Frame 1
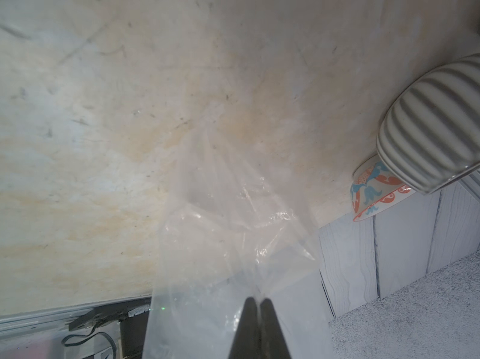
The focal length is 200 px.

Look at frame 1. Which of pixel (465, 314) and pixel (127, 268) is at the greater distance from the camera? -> pixel (465, 314)
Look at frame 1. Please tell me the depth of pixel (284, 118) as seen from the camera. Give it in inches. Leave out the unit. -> 5.4
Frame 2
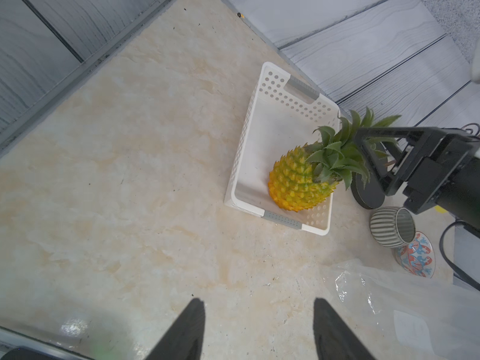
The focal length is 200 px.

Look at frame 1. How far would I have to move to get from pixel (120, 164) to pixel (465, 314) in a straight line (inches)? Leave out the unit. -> 29.2
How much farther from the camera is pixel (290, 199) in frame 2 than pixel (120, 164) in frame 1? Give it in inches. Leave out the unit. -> 9.8
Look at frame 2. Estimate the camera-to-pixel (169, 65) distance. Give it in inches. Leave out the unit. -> 16.6
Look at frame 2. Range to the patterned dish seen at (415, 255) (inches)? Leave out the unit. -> 19.5
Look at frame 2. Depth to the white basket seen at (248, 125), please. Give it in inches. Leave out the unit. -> 14.3
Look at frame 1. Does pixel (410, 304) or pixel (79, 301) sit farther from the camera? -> pixel (410, 304)
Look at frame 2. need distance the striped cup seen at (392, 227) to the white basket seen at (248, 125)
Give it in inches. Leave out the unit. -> 16.4
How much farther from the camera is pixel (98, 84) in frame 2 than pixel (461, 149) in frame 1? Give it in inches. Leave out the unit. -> 9.3
